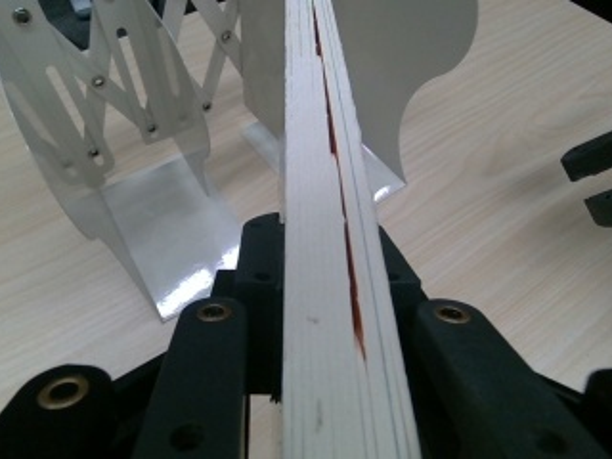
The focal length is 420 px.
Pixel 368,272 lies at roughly 8 centimetres from the camera.
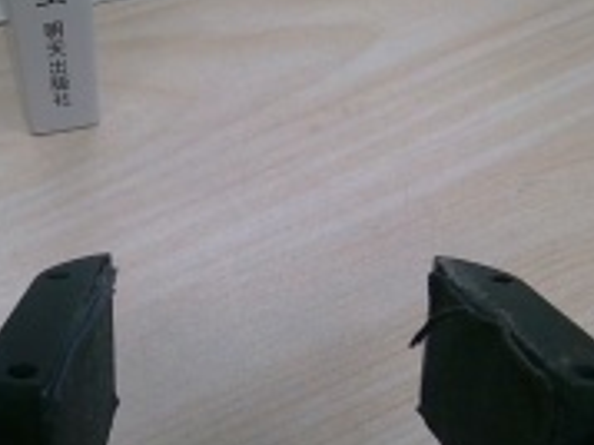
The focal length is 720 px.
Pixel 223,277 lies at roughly 15 centimetres from the camera.
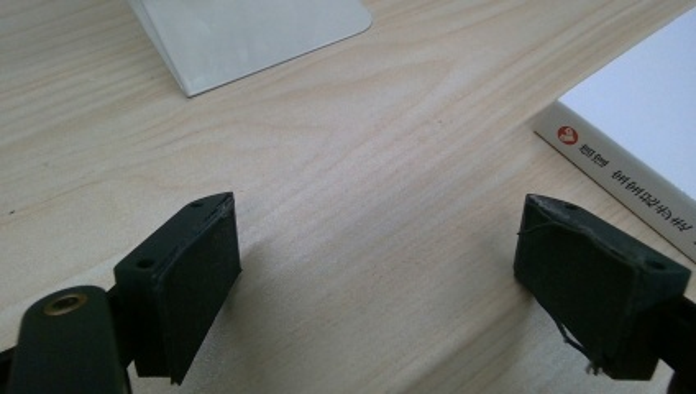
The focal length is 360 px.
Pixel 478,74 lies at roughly 14 centimetres from the camera.
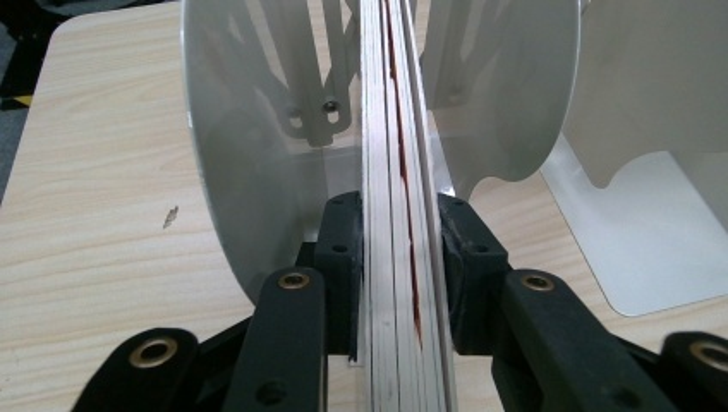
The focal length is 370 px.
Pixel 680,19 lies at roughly 14 centimetres from the camera.
